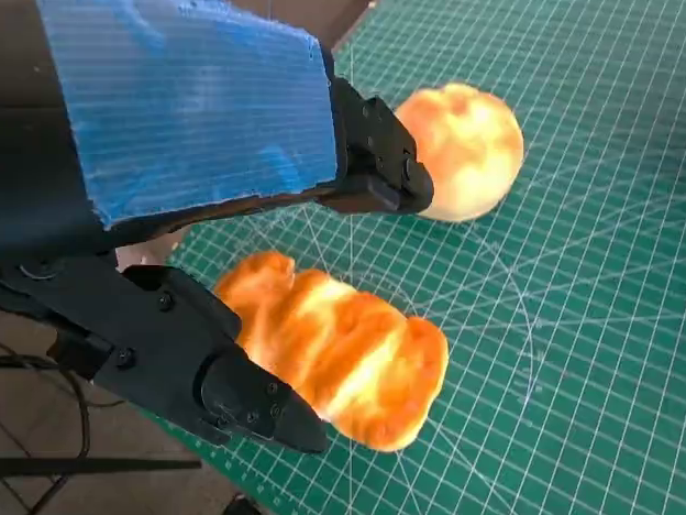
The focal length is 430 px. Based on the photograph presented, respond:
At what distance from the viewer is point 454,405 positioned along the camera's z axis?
0.653 feet

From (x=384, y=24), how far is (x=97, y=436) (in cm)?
93.7

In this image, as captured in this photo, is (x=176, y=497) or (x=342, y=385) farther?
(x=176, y=497)

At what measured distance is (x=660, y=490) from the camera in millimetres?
170

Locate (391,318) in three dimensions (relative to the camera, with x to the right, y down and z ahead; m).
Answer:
(0.021, 0.026, 0.186)

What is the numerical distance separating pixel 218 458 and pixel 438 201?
0.549 feet

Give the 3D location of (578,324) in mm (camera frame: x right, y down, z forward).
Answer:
(113, 32, 207)

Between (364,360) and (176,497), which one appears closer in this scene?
(364,360)

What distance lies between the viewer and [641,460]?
176 mm

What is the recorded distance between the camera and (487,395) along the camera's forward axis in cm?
19.9

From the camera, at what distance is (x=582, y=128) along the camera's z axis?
0.864 ft

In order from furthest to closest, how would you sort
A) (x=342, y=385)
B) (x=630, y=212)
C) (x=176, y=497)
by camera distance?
(x=176, y=497), (x=630, y=212), (x=342, y=385)

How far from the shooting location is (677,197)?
0.754ft

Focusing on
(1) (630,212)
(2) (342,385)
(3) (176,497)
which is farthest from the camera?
(3) (176,497)

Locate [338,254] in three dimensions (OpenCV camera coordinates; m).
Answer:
(-0.003, -0.002, 0.248)

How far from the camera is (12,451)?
0.91m

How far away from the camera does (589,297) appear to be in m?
0.21

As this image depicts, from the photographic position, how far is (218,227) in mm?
271

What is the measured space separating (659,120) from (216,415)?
0.965ft

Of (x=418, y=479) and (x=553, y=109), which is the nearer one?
(x=418, y=479)

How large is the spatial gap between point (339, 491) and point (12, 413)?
1.09 metres

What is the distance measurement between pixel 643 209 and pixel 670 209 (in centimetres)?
1.2

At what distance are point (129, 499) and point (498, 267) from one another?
885 millimetres
